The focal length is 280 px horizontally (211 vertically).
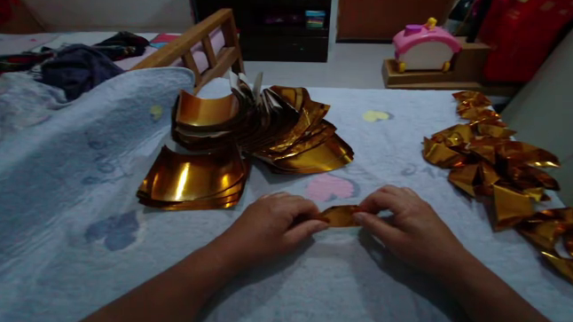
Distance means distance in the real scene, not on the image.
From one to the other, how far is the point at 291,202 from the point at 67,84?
1.755 ft

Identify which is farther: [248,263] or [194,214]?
[194,214]

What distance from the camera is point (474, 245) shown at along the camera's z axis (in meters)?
0.337

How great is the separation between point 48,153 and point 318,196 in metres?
0.374

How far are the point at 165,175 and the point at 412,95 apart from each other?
53.5 centimetres

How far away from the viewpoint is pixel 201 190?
374 mm

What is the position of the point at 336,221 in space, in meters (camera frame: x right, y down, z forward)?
(0.061, 0.094, 0.344)

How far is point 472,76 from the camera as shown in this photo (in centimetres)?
106.3

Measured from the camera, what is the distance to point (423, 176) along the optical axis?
413 millimetres

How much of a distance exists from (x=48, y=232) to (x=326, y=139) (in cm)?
42.3

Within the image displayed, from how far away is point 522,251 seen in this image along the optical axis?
330mm

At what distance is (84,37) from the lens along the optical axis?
1080mm

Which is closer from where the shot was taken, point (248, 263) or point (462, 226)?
point (248, 263)

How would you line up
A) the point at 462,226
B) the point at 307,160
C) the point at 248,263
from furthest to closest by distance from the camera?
the point at 307,160, the point at 462,226, the point at 248,263

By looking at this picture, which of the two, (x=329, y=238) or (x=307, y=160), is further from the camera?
(x=307, y=160)

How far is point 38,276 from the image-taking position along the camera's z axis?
36.0cm

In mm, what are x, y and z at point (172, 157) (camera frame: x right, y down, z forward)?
(-164, -9, 412)

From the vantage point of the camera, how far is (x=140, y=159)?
57.2cm

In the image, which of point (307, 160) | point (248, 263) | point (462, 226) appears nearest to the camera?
point (248, 263)

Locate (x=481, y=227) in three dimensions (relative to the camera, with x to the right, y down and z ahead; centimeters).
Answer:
(24.8, 11.1, 35.2)

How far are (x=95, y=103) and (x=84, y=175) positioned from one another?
0.157 m

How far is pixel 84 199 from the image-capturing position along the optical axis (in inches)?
17.87

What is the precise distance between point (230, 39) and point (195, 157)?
88.7cm
